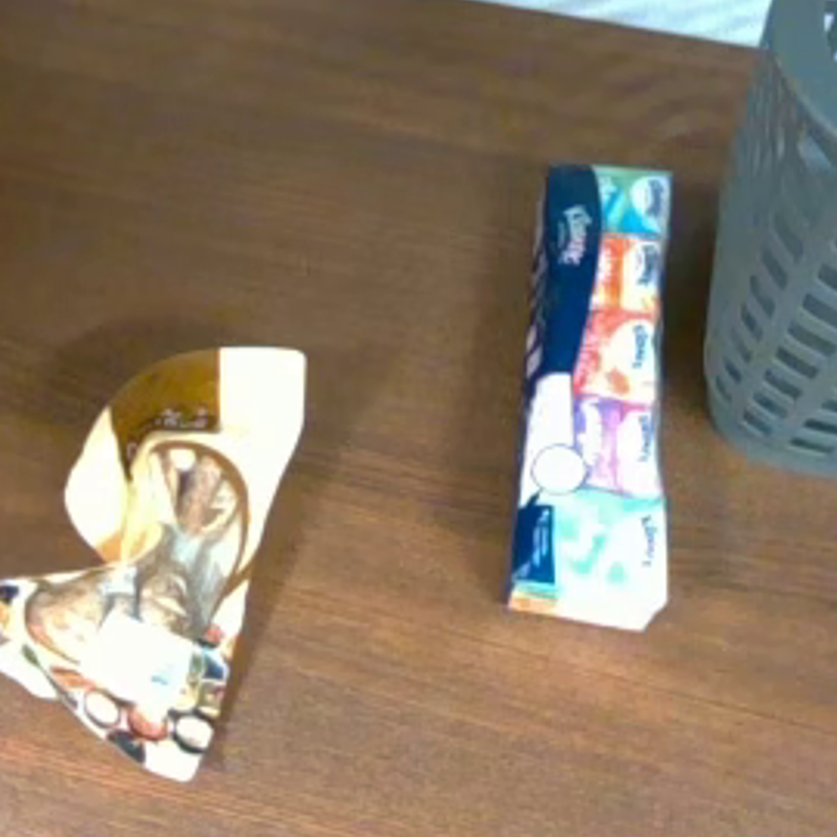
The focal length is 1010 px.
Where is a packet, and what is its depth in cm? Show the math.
Location: (113, 637)
Opposite edges: (56, 700), (275, 351)
Apparent span = sqrt((275 - 56)^2 + (700 - 351)^2) = 412 px
True span: about 20.1 cm
Distance from the camera = focal length * true span / apparent span = 1010 * 20.1 / 412 = 49.3 cm
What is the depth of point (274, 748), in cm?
49.2
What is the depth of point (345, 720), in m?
0.498
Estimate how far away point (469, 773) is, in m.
0.484
